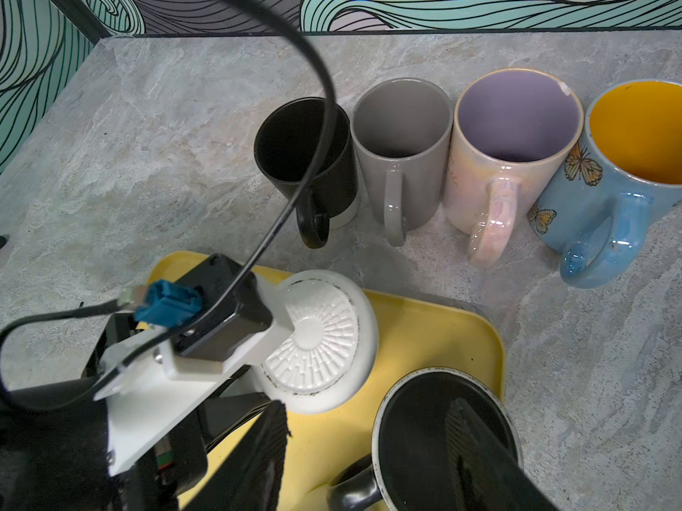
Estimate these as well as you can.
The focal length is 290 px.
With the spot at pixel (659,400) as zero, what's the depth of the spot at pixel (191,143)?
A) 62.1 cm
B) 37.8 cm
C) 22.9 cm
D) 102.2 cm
C) 22.9 cm

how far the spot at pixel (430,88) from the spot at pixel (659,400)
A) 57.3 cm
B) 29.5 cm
B) 29.5 cm

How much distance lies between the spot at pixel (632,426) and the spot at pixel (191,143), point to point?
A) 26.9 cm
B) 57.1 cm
B) 57.1 cm

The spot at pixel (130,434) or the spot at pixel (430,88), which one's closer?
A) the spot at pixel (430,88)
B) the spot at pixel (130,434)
B) the spot at pixel (130,434)

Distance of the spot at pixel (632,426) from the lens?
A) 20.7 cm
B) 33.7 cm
A) 20.7 cm

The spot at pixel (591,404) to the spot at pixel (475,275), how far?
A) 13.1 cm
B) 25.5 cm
A) 13.1 cm

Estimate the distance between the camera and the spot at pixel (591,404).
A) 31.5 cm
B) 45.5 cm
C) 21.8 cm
C) 21.8 cm

